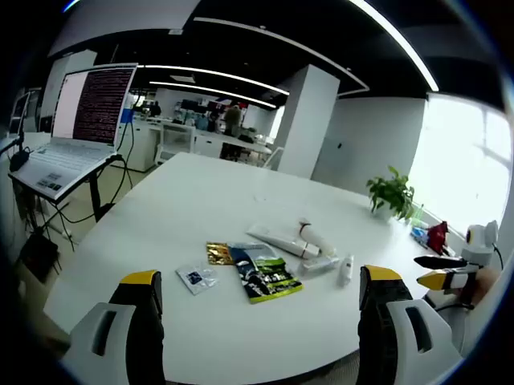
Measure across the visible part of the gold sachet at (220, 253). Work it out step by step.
True size: about 5.0 cm
Edge pixels: (206, 253), (230, 253)
Size in pixels = 230 - 206 = 24 px
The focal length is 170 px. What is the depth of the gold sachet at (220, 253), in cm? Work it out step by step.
Depth = focal length * true size / size in pixels = 170 * 5.0 / 24 = 35.4 cm
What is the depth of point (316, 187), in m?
1.19
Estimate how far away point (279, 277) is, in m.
0.31
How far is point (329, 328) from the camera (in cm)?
20.6
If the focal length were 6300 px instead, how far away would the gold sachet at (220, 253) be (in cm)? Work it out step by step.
Depth = focal length * true size / size in pixels = 6300 * 5.0 / 24 = 1312.5 cm
